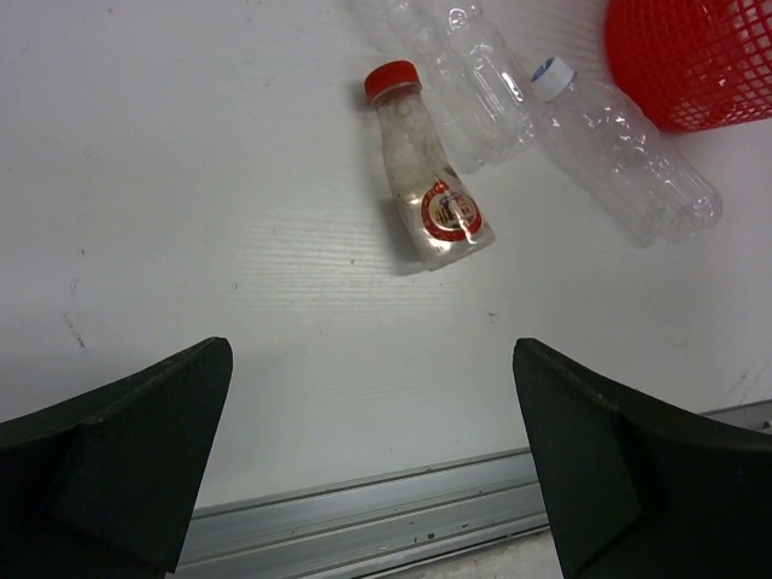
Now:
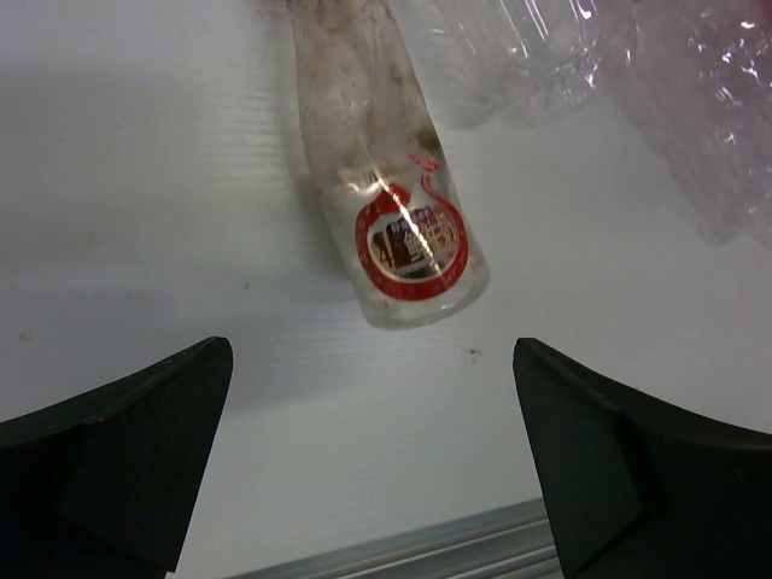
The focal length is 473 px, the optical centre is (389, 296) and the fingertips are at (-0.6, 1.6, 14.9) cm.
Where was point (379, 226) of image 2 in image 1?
[435, 201]
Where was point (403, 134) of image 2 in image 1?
[438, 167]
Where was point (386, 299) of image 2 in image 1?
[439, 245]
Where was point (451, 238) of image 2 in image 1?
[471, 209]
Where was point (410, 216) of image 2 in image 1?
[450, 195]
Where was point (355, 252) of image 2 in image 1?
[420, 222]
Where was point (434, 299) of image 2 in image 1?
[466, 239]
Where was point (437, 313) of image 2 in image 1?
[469, 248]
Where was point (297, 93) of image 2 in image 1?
[382, 153]
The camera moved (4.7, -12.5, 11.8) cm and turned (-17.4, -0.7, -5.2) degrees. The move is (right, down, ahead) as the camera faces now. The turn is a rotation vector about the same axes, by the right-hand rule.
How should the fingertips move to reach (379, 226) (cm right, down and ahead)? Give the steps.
In image 1: (435, 201)
Lens distortion: small
Without the rotation = (435, 201) rotated by (17.4, 0.7, 5.2) degrees = (463, 42)
Shift in y = 42 - 226 = -184 px
Pixels from centre = 42 - 296 = -254 px
Depth = (focal length * move down - pixels from centre * move ahead) / shift = (473 * (-12.5) - (-254) * 11.8) / (-184) = (-5912.5 - (-2997.2)) / (-184) = -2915.3 / (-184) = 15.8 cm
Right of the camera = (x - centre x) * depth / focal length = (379 - 389) * 15.8 / 473 = -0.3 cm
Down from the camera = (y - centre y) * depth / focal length = (226 - 296) * 15.8 / 473 = -2.3 cm
Offset = (right, down, depth) - fingertips = (-0.3, -2.3, 15.8) - (-0.6, 1.6, 14.9) = (0.3, -3.9, 0.9) cm
If I closed now, would that point be between the fingertips? no
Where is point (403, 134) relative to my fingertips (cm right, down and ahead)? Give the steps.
In image 1: (438, 167)
Lens distortion: small
Without the rotation = (438, 167) rotated by (17.4, 0.7, 5.2) degrees = (472, -1)
Shift in y = -1 - 134 = -135 px
Pixels from centre = -1 - 296 = -297 px
Depth = (focal length * move down - pixels from centre * move ahead) / shift = (473 * (-12.5) - (-297) * 11.8) / (-135) = (-5912.5 - (-3504.6)) / (-135) = -2407.9 / (-135) = 17.8 cm
Right of the camera = (x - centre x) * depth / focal length = (403 - 389) * 17.8 / 473 = 0.5 cm
Down from the camera = (y - centre y) * depth / focal length = (134 - 296) * 17.8 / 473 = -6.1 cm
Offset = (right, down, depth) - fingertips = (0.5, -6.1, 17.8) - (-0.6, 1.6, 14.9) = (1.1, -7.7, 2.9) cm
If I closed now, would that point be between the fingertips? no
